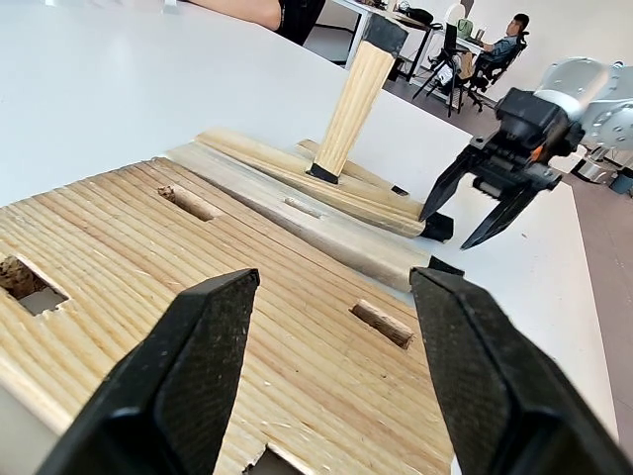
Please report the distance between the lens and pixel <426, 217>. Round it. 29 cm
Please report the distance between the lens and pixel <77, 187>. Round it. 17 cm
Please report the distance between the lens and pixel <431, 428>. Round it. 13 cm
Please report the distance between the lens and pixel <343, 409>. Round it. 13 cm
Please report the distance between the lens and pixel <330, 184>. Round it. 28 cm
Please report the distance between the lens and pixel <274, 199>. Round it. 22 cm
